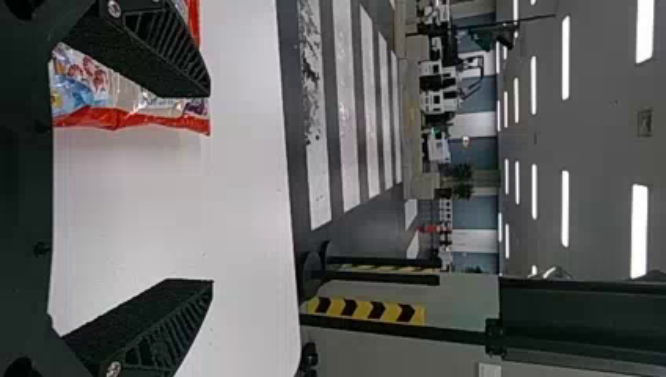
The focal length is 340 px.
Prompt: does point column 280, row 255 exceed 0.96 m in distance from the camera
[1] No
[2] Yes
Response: [1]

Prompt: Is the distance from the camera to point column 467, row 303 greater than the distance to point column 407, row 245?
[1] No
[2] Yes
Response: [1]

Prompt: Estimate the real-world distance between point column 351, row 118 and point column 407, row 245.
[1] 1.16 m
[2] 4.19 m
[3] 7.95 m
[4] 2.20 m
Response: [2]

